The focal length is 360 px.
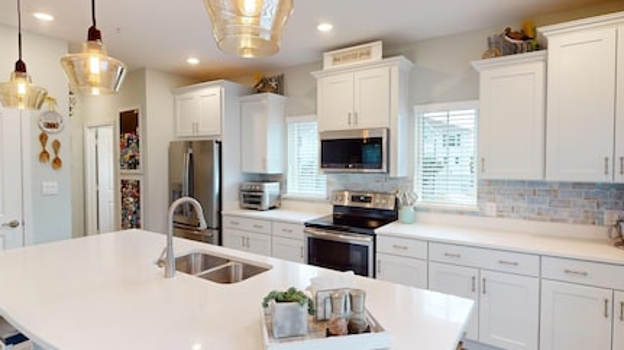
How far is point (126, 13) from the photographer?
9.23ft

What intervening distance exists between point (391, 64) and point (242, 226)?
91.0 inches

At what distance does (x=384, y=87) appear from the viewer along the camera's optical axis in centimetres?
333

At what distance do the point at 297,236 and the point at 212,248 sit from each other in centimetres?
137

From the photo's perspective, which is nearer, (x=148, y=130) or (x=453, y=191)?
(x=453, y=191)

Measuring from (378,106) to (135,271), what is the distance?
95.8 inches

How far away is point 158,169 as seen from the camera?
454cm

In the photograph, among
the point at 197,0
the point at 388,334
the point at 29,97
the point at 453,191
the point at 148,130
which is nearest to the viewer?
the point at 388,334

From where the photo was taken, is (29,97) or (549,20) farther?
(549,20)

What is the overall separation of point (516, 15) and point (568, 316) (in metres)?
2.22

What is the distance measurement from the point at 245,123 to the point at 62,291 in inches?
120

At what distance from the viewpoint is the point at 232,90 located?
14.1 feet

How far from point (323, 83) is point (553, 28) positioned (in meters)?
1.93

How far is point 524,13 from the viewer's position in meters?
2.83

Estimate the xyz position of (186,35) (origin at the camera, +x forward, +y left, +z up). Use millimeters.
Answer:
(3296, 1171, 1294)

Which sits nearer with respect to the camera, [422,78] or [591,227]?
[591,227]

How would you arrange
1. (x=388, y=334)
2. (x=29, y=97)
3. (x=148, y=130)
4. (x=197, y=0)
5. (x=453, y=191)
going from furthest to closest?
(x=148, y=130)
(x=453, y=191)
(x=197, y=0)
(x=29, y=97)
(x=388, y=334)

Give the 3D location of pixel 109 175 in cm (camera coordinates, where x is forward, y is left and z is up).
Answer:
(556, 317, -1)

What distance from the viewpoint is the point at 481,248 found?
266 centimetres

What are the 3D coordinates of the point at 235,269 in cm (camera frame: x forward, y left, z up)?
(210, 45, -55)

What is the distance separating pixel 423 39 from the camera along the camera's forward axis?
343cm

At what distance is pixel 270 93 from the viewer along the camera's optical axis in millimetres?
4256

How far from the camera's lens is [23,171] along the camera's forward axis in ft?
10.6
